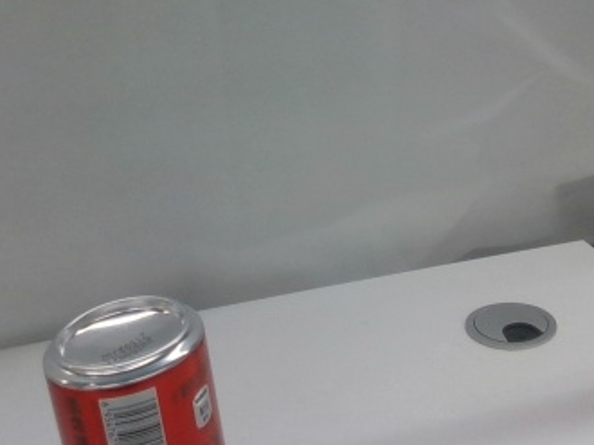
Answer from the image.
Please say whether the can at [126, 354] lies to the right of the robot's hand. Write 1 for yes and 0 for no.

0

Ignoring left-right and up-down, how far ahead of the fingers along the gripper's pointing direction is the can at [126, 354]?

Estimated 13.0 centimeters.

